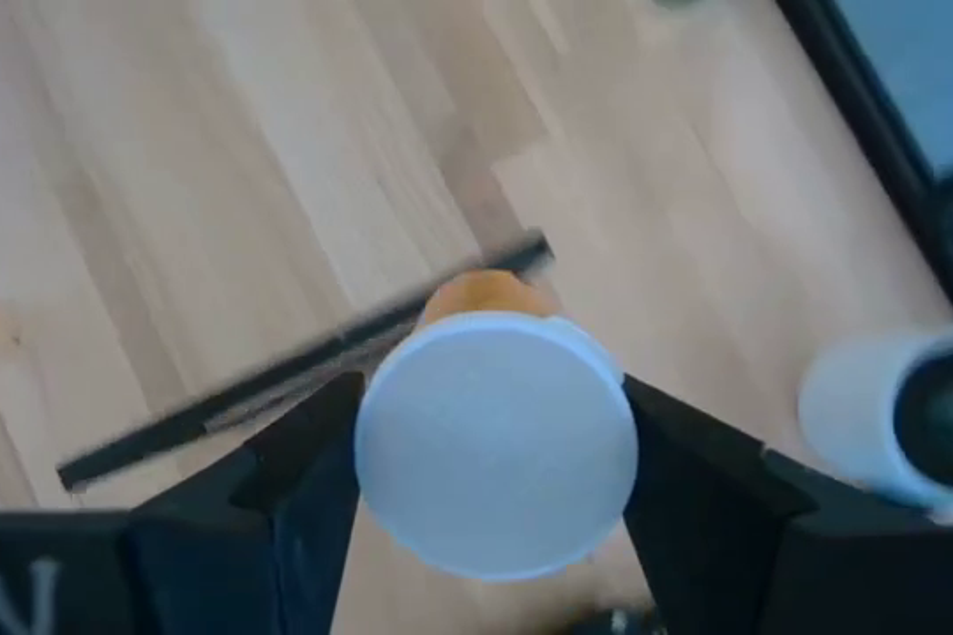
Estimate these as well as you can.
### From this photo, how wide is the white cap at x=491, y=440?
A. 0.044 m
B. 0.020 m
A. 0.044 m

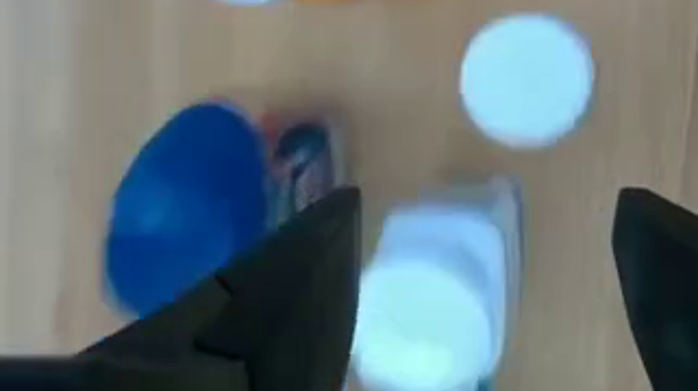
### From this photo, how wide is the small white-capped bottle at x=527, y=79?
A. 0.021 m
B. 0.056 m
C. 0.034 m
C. 0.034 m

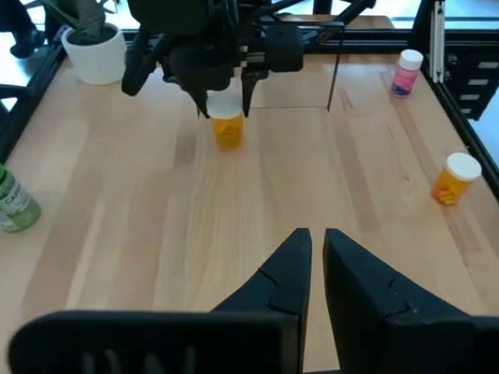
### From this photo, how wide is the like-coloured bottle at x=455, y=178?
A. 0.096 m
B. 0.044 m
B. 0.044 m

